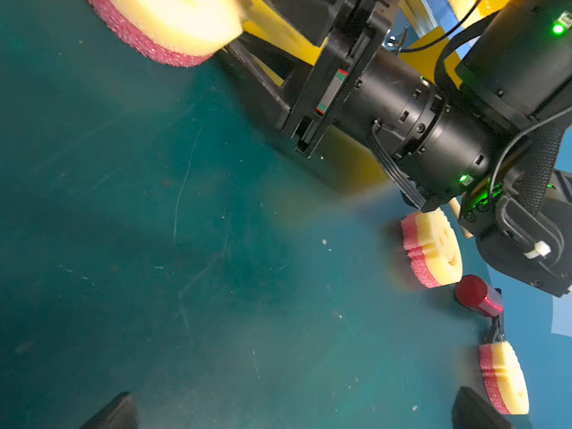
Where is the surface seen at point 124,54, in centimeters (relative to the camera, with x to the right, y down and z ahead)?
(-9.4, -8.7, 18.8)

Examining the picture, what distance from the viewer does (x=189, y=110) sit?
210mm

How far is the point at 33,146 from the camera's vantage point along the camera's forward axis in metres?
0.14

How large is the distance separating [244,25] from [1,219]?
174mm

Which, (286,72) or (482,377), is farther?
(482,377)

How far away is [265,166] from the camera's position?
0.815 feet

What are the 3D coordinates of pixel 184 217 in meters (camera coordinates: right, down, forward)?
(-0.059, 0.003, 0.184)

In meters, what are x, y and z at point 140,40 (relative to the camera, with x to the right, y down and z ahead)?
(-0.085, -0.094, 0.188)

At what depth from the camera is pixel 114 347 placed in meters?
0.14

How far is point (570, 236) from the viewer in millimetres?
165

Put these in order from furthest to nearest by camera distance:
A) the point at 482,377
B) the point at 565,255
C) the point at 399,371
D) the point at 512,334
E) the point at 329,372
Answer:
the point at 512,334, the point at 482,377, the point at 399,371, the point at 329,372, the point at 565,255

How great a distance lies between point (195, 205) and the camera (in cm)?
19.2

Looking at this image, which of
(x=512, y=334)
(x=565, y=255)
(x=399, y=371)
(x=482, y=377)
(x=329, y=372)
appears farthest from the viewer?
(x=512, y=334)

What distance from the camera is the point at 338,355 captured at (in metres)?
0.24

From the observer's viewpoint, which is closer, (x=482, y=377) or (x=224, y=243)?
(x=224, y=243)

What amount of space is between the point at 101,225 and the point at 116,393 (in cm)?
7.0

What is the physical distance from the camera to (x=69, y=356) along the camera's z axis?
128 millimetres

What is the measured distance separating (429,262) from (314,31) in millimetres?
311

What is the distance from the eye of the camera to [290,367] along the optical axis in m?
0.21

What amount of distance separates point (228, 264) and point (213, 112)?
0.10 meters

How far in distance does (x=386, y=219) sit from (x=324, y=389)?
0.21m

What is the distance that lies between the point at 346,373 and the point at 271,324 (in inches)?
3.42

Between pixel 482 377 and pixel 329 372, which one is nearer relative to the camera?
pixel 329 372
